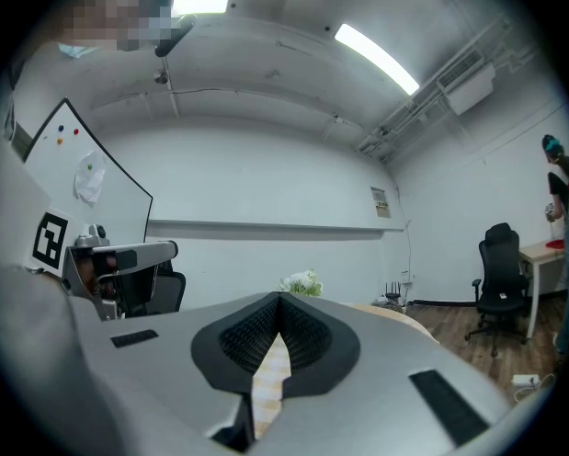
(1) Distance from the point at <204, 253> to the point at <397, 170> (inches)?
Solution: In the real scene, the point at <397, 170> and the point at <204, 253> are separated by 140.7 in, point to point.
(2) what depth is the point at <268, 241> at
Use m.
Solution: The range from the camera to the point at <268, 241> is 1.514 m.
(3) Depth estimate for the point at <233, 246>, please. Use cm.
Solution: The point at <233, 246> has a depth from the camera of 138.8 cm.
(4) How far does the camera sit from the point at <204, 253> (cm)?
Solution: The range from the camera to the point at <204, 253> is 128.4 cm.
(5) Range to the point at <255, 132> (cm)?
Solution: The distance from the camera to the point at <255, 132> is 164.5 cm.
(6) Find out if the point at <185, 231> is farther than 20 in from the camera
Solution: Yes.
